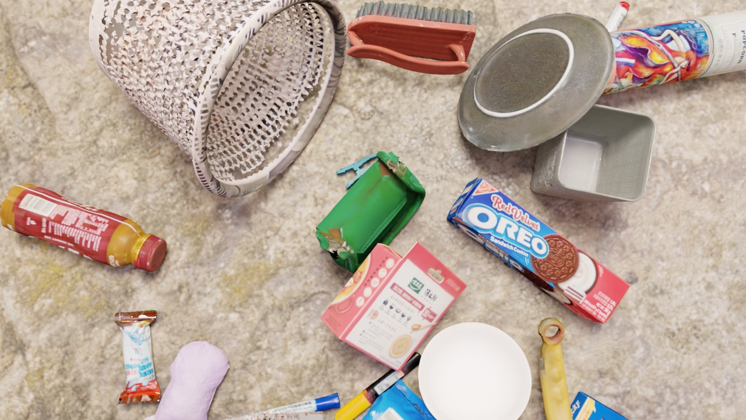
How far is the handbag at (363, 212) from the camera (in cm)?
58.1
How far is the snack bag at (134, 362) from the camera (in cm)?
61.7
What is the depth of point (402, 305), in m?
0.56
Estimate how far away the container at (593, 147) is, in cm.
58.8
